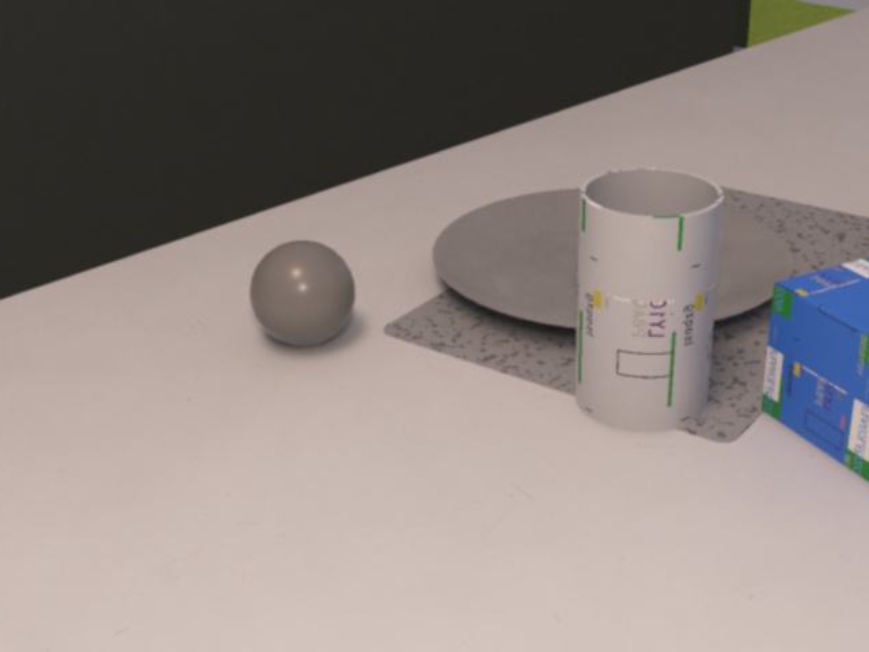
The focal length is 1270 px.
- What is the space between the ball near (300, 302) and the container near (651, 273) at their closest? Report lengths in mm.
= 128
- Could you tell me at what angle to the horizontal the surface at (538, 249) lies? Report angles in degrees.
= 0
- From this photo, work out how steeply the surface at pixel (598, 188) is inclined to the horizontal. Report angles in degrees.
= 89
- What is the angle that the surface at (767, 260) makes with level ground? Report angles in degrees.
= 22
